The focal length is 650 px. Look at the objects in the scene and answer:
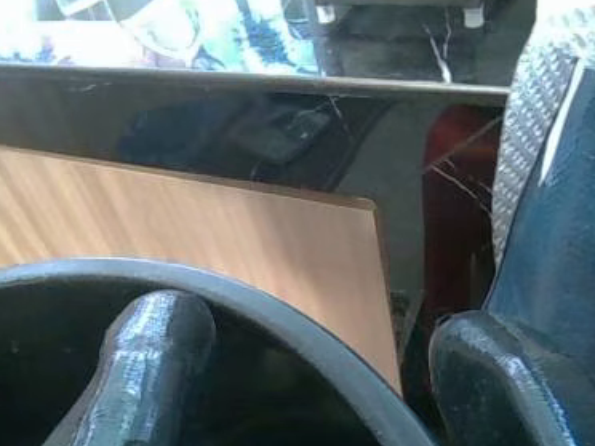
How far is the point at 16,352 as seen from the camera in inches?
8.90

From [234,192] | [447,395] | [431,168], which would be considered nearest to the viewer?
[447,395]

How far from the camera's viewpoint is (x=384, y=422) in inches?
5.99

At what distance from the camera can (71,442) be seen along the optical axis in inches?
2.49

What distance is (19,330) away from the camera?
0.220 metres

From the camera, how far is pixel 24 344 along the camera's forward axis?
224mm

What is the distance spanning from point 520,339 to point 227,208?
1.713 ft

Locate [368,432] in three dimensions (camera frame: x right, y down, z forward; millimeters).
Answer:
(17, 50, 155)

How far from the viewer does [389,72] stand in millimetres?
416

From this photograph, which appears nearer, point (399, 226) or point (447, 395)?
point (447, 395)

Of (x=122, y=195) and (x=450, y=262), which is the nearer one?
(x=450, y=262)

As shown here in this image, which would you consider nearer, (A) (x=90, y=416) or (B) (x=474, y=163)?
(A) (x=90, y=416)

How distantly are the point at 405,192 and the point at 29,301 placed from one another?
0.307 m

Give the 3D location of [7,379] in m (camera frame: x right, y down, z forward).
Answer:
(-0.108, 0.058, 0.233)

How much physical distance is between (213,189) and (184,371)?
0.513m

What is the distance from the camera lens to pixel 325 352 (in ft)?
0.562

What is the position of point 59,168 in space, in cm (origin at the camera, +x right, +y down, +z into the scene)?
(-26.3, -6.0, 71.0)

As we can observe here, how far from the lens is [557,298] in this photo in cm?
34.0

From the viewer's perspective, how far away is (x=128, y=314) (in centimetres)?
9.3

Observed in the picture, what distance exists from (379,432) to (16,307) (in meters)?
0.131

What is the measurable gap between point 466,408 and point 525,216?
29.6cm

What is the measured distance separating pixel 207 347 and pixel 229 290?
0.108 m

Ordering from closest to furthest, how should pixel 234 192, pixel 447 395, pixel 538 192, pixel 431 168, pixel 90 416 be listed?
pixel 90 416
pixel 447 395
pixel 538 192
pixel 431 168
pixel 234 192
